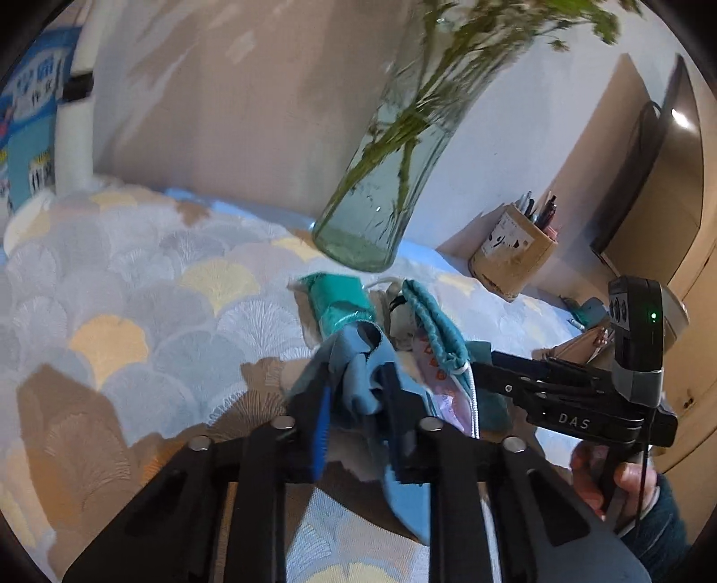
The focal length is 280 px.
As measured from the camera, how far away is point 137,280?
14.3 centimetres

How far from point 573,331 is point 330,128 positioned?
56.4 centimetres

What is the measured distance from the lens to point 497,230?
0.346m

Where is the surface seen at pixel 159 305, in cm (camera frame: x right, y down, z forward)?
(-12.2, 0.4, 14.1)

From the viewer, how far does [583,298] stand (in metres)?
0.616

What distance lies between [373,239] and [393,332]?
0.118 meters

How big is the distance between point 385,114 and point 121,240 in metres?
0.234

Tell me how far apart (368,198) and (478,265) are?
8.23 inches

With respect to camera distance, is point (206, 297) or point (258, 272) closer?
point (206, 297)

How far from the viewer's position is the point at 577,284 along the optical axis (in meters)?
0.550

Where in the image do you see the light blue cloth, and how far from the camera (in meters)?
(359, 381), 0.101 meters

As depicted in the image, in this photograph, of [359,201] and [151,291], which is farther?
[359,201]

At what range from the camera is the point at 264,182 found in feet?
0.890

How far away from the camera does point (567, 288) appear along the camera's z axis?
1.801 ft

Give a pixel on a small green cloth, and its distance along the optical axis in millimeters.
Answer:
(334,301), 178 millimeters

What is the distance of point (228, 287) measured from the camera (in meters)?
0.177

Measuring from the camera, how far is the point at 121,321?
120mm

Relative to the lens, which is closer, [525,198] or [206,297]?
[206,297]

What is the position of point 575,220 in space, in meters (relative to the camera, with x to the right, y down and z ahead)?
(0.423, -0.150, 0.386)
